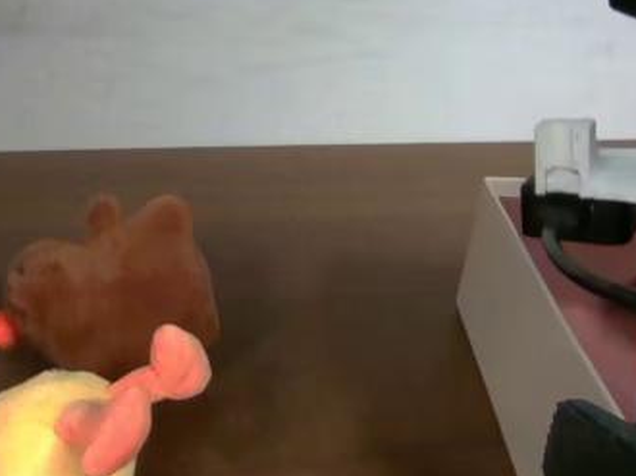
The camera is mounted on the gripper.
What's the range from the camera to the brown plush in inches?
~12.7in
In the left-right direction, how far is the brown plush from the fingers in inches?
left 3.1in
